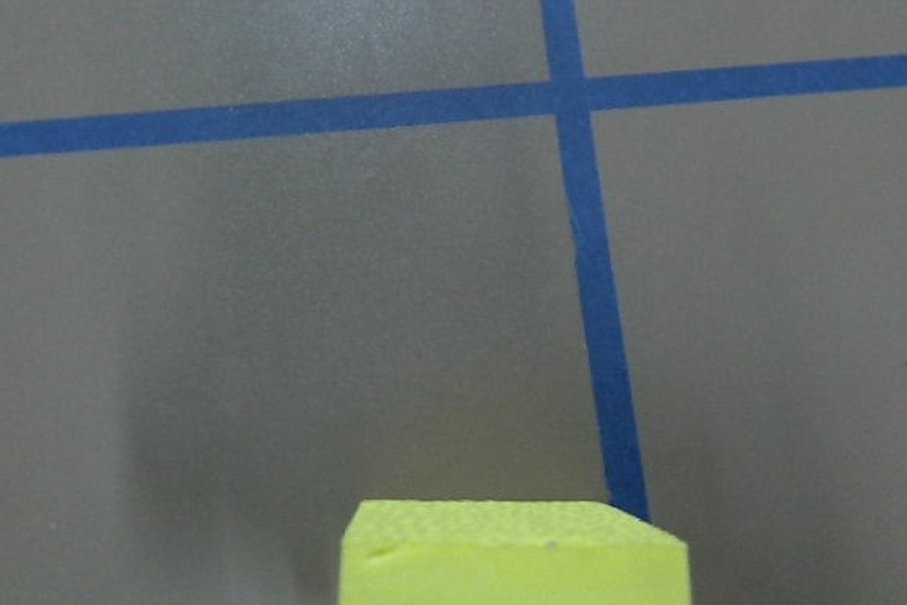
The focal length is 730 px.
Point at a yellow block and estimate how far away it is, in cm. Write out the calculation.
Pixel: (435, 569)
Opposite edges: (342, 570), (687, 570)
Size in the image = 687 - 342 = 345 px
Actual size ≈ 6.1 cm
Distance = focal length * actual size / size in the image = 730 * 6.1 / 345 = 12.9 cm
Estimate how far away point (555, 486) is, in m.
0.187
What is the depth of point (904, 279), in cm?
20.1
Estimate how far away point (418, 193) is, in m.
0.201
